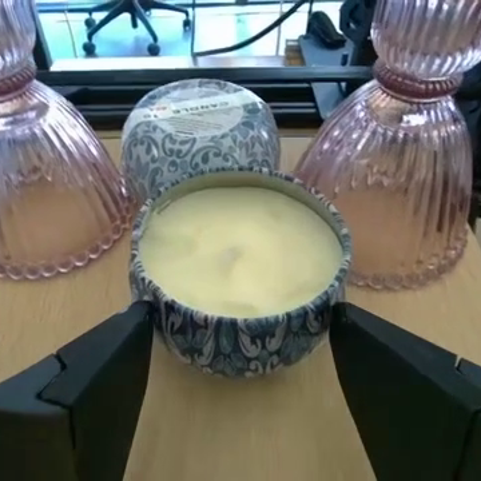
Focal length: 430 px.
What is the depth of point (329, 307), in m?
0.102
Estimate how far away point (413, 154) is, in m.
0.128
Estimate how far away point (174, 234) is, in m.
0.120
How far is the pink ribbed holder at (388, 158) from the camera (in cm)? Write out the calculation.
Real size ≈ 4.4 cm
Edges: (327, 120), (470, 149)
Size in pixels = √((470 - 327)² + (149 - 120)²) = 146 px
Distance = focal length × real size / size in pixels = 430 × 4.4 / 146 = 13.0 cm
